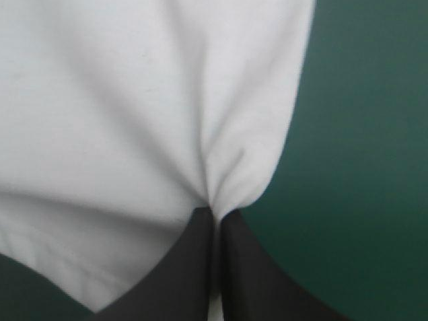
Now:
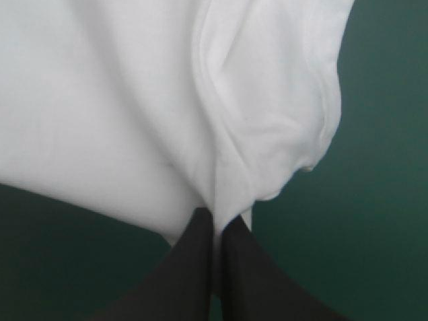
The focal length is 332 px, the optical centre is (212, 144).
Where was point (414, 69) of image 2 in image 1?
out of view
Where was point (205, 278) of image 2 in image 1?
on the gripper
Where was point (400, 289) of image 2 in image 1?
[422, 113]
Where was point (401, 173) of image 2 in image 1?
out of view
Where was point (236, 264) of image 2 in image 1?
on the gripper
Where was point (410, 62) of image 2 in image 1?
out of view
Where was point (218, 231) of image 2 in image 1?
on the gripper
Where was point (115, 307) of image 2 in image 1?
on the gripper
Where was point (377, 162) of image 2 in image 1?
out of view
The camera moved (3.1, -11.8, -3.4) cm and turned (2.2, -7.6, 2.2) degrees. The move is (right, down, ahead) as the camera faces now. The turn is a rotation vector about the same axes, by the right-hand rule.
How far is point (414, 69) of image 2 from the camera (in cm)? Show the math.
In image 1: out of view, so can't triangulate
Estimated depth ≈ 20.6 cm
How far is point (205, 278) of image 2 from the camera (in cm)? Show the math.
In image 1: it moves with the camera, so can't triangulate
Estimated depth ≈ 7.5 cm
